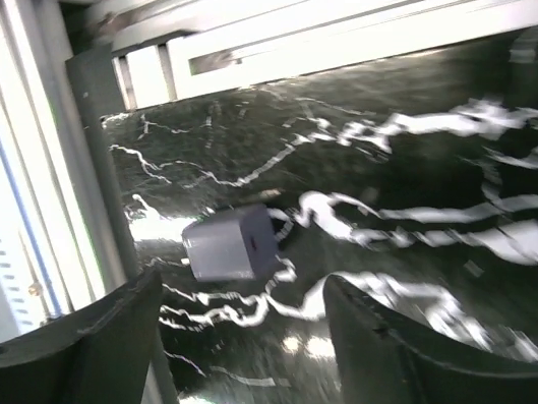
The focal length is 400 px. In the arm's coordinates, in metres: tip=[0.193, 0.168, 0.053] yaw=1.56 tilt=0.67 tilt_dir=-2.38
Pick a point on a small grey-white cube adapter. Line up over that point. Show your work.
Small grey-white cube adapter: pixel (232, 243)
Going straight down, the gripper lands at: (293, 240)
Error right in the picture ≈ -0.017 m
Error up in the picture ≈ 0.006 m
Picture right, in the arm's axes = (cos(yaw), sin(yaw)) = (cos(1.56), sin(1.56)) = (0.011, 1.000)
Picture up, in the arm's axes = (-sin(yaw), cos(yaw)) = (-1.000, 0.011)
Move = error right × picture right + error up × picture up = -0.017 × (0.011, 1.000) + 0.006 × (-1.000, 0.011) = (-0.006, -0.017) m
Goal = tip + move = (0.193, 0.168) + (-0.006, -0.017) = (0.187, 0.151) m
Length of the move = √((-0.006)² + (-0.017)²) = 0.018 m
Lined up already (within 0.02 m)? 0.018 < 0.02, so yes
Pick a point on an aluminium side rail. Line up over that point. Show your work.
Aluminium side rail: pixel (96, 191)
Going straight down, the gripper lands at: (293, 240)
Error right in the picture ≈ -0.137 m
Error up in the picture ≈ 0.002 m
Picture right, in the arm's axes = (cos(yaw), sin(yaw)) = (cos(1.56), sin(1.56)) = (0.011, 1.000)
Picture up, in the arm's axes = (-sin(yaw), cos(yaw)) = (-1.000, 0.011)
Move = error right × picture right + error up × picture up = -0.137 × (0.011, 1.000) + 0.002 × (-1.000, 0.011) = (-0.004, -0.137) m
Goal = tip + move = (0.193, 0.168) + (-0.004, -0.137) = (0.189, 0.031) m
Length of the move = √((-0.004)² + (-0.137)²) = 0.137 m
Lined up already (within 0.02 m)? 0.137 ≥ 0.02, so no
